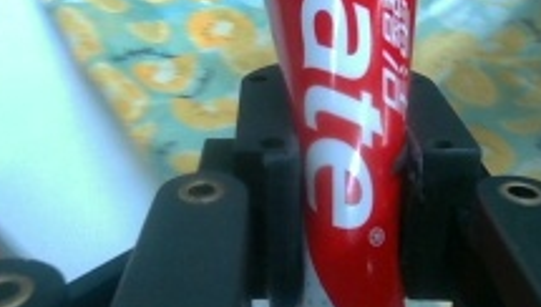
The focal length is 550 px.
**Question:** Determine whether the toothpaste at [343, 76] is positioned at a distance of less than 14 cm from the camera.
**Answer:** yes

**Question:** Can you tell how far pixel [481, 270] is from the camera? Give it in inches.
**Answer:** 3.1

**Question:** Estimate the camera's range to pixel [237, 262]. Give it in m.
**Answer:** 0.065

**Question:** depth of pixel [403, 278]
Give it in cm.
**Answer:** 9.2

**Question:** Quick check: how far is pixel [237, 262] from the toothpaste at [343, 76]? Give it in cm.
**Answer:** 3.8

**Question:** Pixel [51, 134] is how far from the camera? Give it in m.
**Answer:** 0.306

